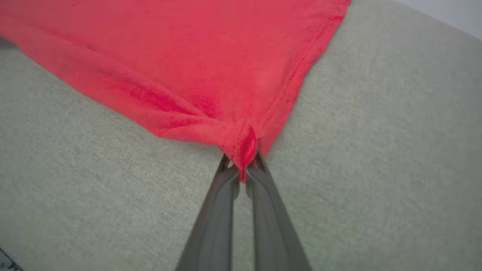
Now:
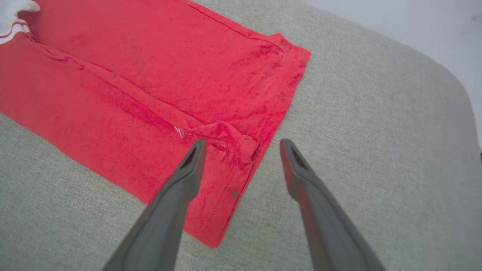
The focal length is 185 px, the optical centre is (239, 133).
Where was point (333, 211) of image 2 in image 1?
on the gripper
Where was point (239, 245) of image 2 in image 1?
hidden
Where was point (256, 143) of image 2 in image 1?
moved
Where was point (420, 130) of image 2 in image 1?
out of view
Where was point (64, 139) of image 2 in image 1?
[98, 85]
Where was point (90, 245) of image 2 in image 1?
[113, 199]
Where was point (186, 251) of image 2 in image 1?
hidden
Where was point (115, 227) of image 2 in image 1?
[143, 180]
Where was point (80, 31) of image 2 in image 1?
out of view
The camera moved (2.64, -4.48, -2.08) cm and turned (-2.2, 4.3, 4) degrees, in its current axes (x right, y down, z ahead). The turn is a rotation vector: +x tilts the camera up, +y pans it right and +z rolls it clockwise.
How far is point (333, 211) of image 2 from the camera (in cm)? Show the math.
Match in image 1: it moves with the camera, so can't triangulate
Depth ≈ 6.5 cm
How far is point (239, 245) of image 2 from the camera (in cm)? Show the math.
Match in image 1: hidden, so can't triangulate
Depth ≈ 16.0 cm
